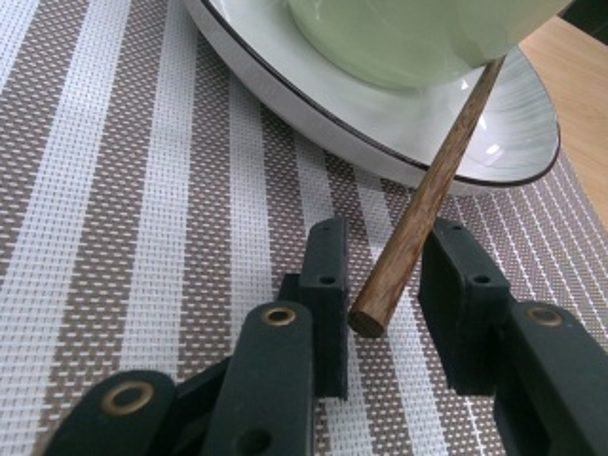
farther from lens, the spot at pixel (405,80) or the spot at pixel (405,327) = spot at pixel (405,80)
farther from viewpoint the spot at pixel (173,50) vs the spot at pixel (143,257) = spot at pixel (173,50)
the spot at pixel (287,337) z distance from camera (centimetres) = 6.4
depth order the spot at pixel (468,411) vs the spot at pixel (405,202) - farther = spot at pixel (405,202)
3D dist the spot at pixel (405,80) to the spot at pixel (405,327) (centimetres) = 9.5
